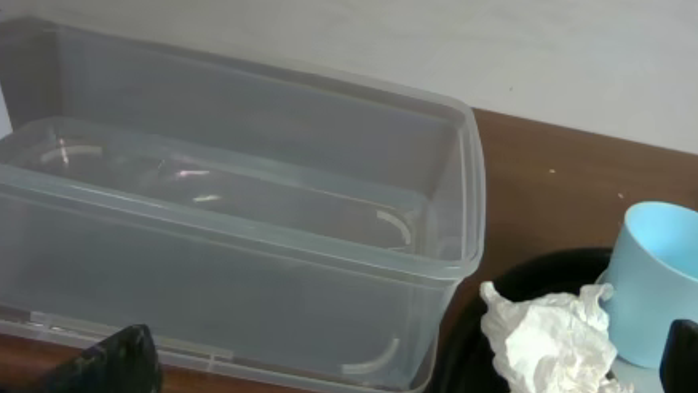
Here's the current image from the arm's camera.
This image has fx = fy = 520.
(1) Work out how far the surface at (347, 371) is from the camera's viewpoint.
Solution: 28.2 centimetres
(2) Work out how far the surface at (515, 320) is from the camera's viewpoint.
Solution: 27.8 centimetres
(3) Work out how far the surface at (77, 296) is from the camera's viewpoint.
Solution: 28.4 centimetres
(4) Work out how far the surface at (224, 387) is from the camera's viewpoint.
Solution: 27.5 centimetres
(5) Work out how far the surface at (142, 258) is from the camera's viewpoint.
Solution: 24.9 centimetres
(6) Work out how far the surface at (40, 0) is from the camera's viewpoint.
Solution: 61.8 centimetres
